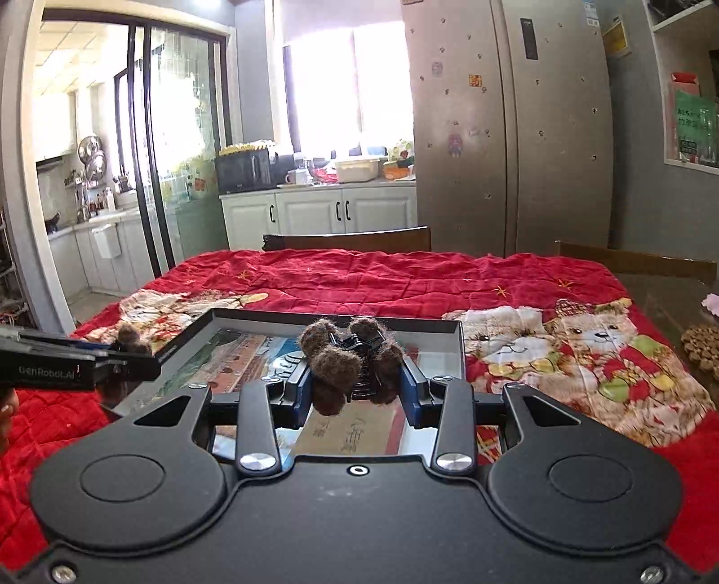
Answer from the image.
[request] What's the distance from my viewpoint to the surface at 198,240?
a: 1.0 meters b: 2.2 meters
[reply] b
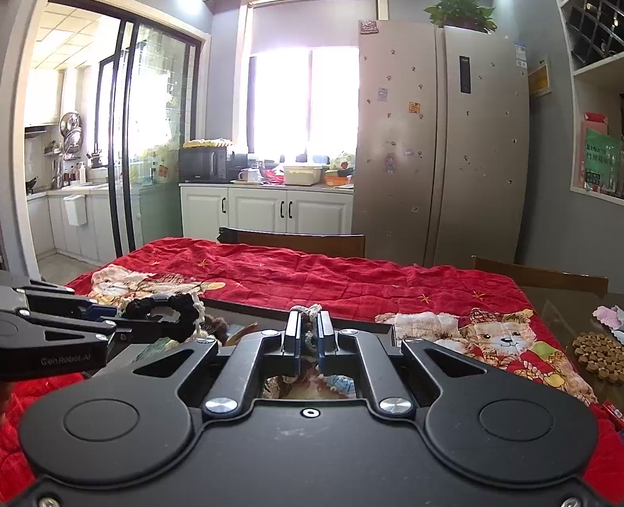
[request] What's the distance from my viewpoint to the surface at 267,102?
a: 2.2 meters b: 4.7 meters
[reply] a
